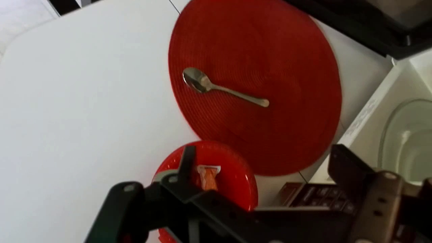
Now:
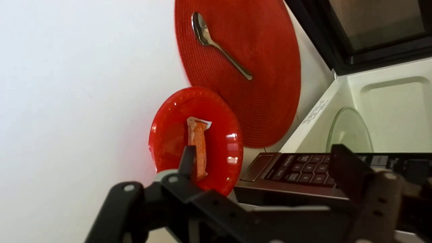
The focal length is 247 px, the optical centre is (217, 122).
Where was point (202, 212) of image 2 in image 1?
on the gripper
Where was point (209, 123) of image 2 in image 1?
[218, 167]
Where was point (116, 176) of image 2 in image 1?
hidden
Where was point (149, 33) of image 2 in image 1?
[149, 102]
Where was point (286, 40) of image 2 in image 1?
[311, 46]
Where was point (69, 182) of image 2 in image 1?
out of view
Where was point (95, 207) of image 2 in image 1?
out of view
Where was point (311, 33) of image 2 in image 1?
[341, 28]
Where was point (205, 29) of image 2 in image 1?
[202, 79]
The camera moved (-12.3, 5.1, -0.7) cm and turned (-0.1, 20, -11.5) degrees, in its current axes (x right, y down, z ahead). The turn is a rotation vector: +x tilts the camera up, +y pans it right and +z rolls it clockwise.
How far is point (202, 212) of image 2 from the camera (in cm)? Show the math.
Match in image 1: it moves with the camera, so can't triangulate
Depth by eye ≈ 8.7 cm
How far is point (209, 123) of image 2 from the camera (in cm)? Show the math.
Match in image 1: (218, 167)
Lens distortion: small
With the camera's turn undone = (218, 167) rotated by (0.1, -20, 11.5) degrees = (119, 160)
Disparity in x = 119 − 209 = -90 px
Pixels from centre = 119 − 217 = -98 px
Depth = (focal length × move right − pixels from centre × move ahead) ÷ disparity = (247 × (-12.3) − (-98) × (-0.7)) ÷ (-90) = (-3038.1 − 68.6) ÷ (-90) = -3106.7 ÷ (-90) = 34.5 cm
